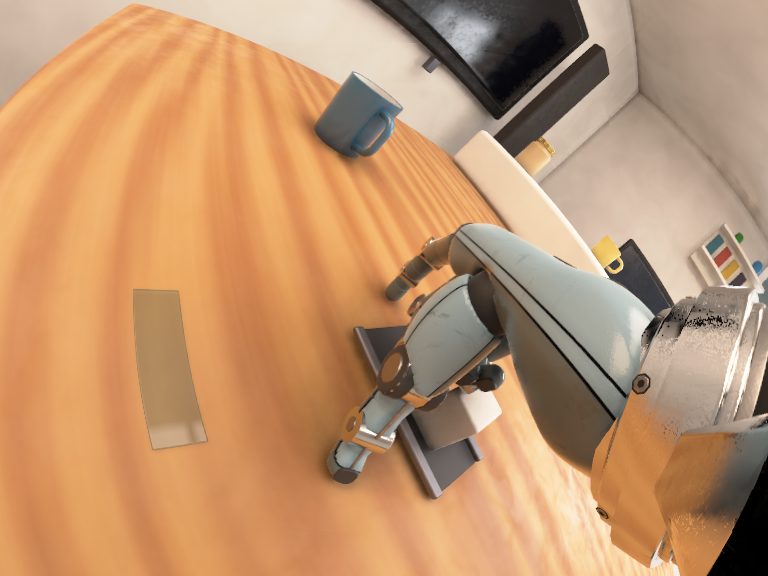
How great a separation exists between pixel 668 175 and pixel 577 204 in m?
1.015

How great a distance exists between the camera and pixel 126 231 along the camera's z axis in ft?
0.420

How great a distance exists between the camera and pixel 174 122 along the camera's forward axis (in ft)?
0.660

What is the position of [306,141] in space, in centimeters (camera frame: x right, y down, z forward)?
(-9.4, -17.7, 34.2)

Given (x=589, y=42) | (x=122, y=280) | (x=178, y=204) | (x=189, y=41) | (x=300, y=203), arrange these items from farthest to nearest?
(x=589, y=42), (x=189, y=41), (x=300, y=203), (x=178, y=204), (x=122, y=280)

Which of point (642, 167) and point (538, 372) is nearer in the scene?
point (538, 372)

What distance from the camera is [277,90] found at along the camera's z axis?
397 millimetres

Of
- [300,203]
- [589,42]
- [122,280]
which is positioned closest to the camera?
[122,280]

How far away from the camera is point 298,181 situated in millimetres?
274

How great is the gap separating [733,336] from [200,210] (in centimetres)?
23.6

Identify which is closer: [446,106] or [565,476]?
[565,476]

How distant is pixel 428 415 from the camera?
0.179m

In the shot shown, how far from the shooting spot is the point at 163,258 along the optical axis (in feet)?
0.453

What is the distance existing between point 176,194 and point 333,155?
0.780 ft

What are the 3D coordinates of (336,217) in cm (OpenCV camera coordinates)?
(-4.4, -6.5, 28.0)

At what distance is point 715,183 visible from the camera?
5.081ft

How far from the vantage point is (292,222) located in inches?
9.13

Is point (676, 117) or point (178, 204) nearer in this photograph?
point (178, 204)

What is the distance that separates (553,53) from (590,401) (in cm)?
214.8

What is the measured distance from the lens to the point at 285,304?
180mm

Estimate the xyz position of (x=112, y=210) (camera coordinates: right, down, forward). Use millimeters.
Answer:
(-154, -44, 126)

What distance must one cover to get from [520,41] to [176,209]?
185.6 cm

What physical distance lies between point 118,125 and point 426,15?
137.3cm
